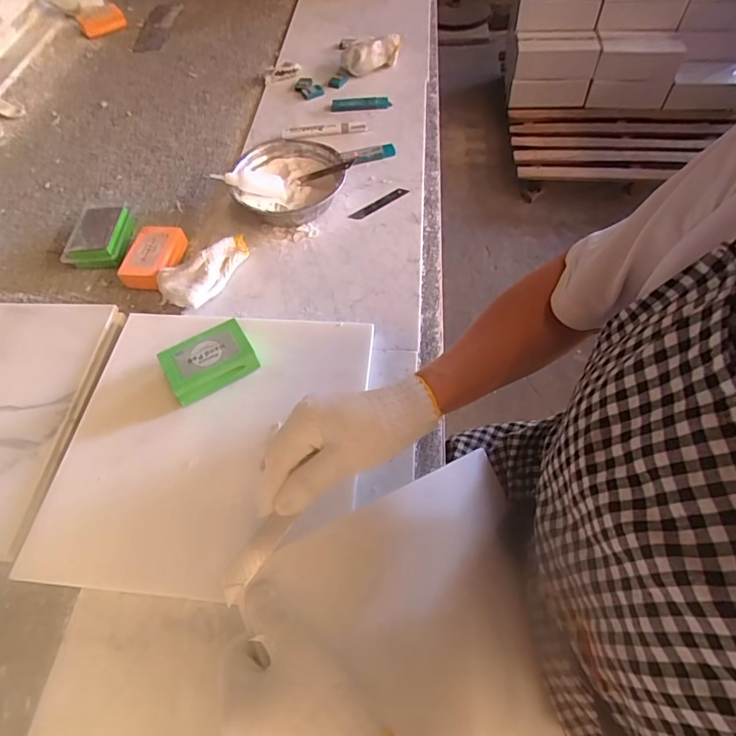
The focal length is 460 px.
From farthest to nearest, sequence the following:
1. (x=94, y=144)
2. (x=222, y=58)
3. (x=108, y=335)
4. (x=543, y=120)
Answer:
(x=543, y=120) → (x=222, y=58) → (x=94, y=144) → (x=108, y=335)

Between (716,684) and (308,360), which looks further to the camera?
(308,360)

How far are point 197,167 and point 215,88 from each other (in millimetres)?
234

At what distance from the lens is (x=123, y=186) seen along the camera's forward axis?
75.2cm

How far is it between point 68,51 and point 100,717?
1.217 metres

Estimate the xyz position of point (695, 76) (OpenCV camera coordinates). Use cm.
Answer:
(130.4, -115.8, 184.1)

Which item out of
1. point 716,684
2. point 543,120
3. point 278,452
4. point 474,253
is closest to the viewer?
point 716,684

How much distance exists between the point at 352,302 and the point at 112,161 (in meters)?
0.532

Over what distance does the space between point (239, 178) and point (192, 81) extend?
43.8cm

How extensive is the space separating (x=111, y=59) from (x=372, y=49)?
0.563m

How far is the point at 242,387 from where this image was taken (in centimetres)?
50.6

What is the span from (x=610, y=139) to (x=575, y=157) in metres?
0.186

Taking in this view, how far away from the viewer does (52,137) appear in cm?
83.0

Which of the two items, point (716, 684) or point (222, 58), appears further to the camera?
point (222, 58)

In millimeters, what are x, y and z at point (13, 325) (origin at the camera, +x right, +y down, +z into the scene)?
(-445, -53, 585)

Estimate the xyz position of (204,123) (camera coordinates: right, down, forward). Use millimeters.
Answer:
(-291, -436, 832)

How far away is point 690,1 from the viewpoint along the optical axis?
5.895ft

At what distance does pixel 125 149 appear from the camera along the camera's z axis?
803 millimetres

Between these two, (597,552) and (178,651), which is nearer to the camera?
(597,552)

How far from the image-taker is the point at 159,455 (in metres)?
0.473

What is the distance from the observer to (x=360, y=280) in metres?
0.611

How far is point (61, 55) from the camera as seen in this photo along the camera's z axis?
0.992 m

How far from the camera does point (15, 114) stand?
0.873 m
